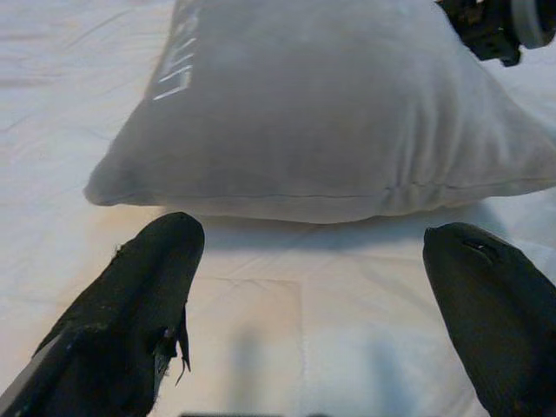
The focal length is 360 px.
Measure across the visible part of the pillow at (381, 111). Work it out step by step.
Actual size ≈ 21.8 cm
Edges: (134, 111), (525, 111)
Size in the image = 525 − 134 = 391 px
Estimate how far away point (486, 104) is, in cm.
18.6
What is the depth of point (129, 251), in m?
0.077
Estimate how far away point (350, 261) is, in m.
0.247
